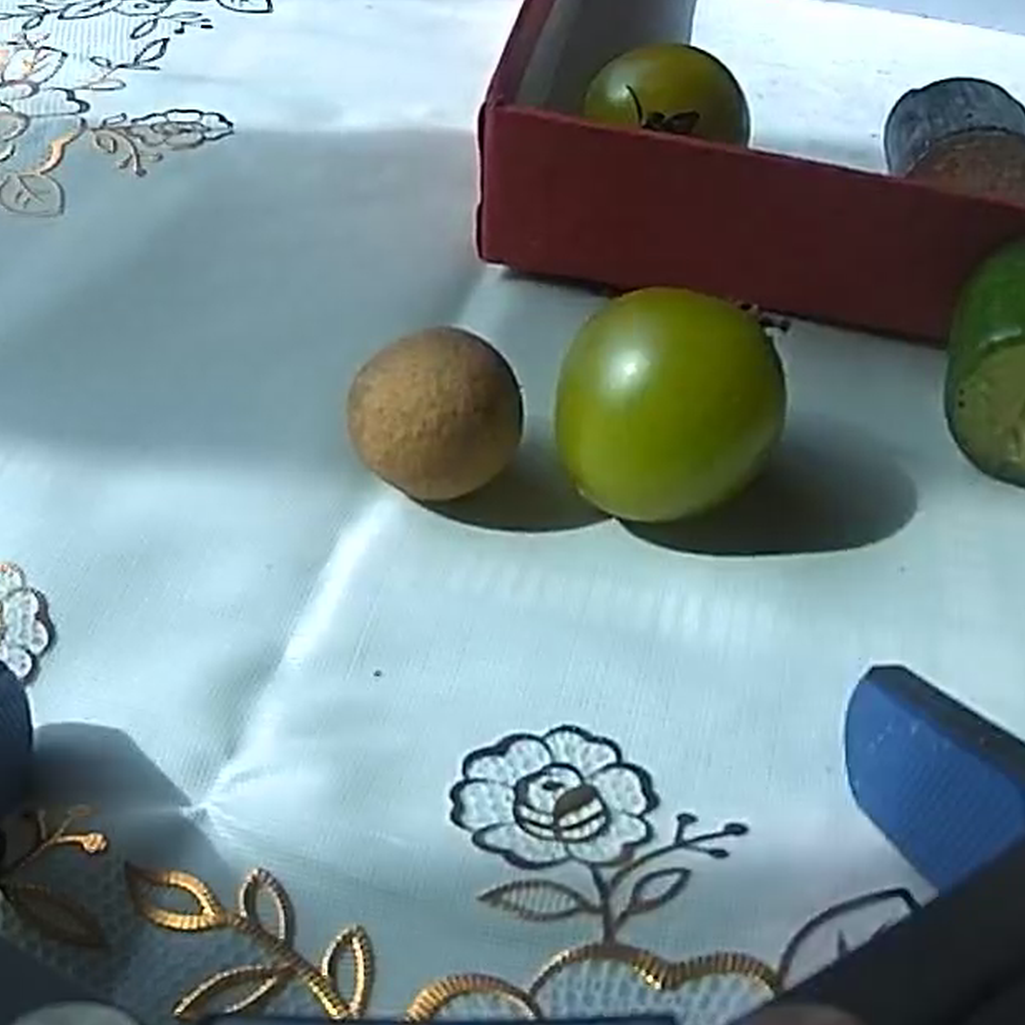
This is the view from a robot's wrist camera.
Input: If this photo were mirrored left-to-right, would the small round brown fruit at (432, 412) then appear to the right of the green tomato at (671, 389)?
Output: Yes.
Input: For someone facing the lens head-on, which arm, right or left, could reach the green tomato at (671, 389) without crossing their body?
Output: Left.
